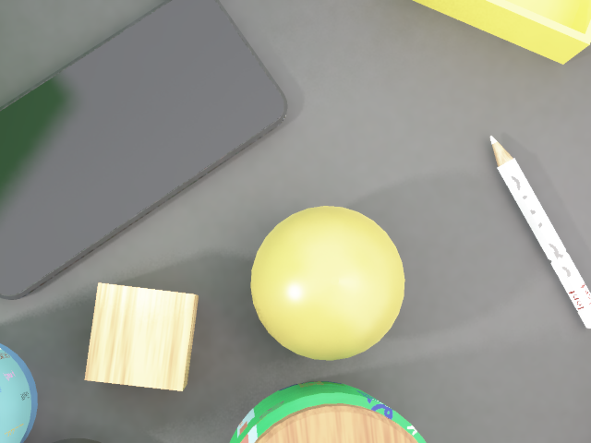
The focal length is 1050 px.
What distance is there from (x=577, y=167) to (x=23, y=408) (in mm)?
276

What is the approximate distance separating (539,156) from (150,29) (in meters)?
0.19

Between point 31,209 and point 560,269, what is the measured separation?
244mm

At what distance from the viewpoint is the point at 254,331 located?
483mm

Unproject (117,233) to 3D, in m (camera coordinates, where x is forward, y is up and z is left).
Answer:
(0.478, -0.005, 0.081)

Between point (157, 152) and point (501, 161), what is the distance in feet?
0.53

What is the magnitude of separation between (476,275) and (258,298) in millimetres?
114

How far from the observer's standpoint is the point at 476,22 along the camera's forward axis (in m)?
0.49

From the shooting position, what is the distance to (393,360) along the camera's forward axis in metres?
0.48

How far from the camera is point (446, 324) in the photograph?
1.602 ft

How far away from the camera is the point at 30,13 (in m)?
0.49

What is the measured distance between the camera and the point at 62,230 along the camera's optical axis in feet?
1.55

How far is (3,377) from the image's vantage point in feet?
1.39

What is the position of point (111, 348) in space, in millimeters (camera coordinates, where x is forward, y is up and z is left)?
(439, -53, 77)

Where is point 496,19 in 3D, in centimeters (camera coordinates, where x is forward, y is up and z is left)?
(48.1, 9.3, -9.3)

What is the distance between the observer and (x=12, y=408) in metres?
0.42

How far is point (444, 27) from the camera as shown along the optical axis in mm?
500

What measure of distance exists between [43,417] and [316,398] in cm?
14.0
